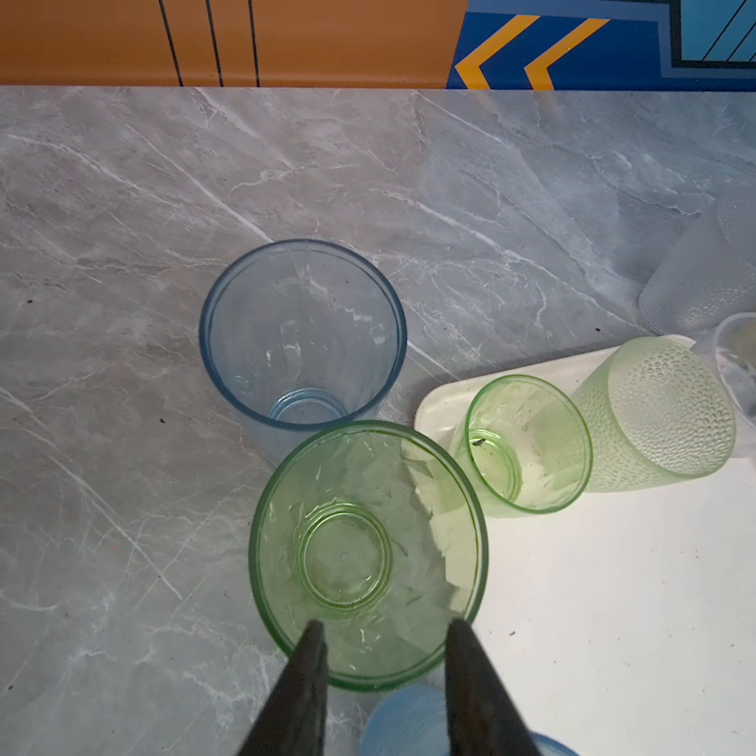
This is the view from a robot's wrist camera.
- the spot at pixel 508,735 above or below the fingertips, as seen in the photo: below
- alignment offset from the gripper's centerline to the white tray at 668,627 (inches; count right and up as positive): (+7.4, -7.0)
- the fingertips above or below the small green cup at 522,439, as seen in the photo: below
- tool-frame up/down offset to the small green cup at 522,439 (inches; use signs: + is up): -3.0
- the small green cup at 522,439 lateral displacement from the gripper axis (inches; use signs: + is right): +3.7
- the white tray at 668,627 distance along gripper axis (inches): 5.4
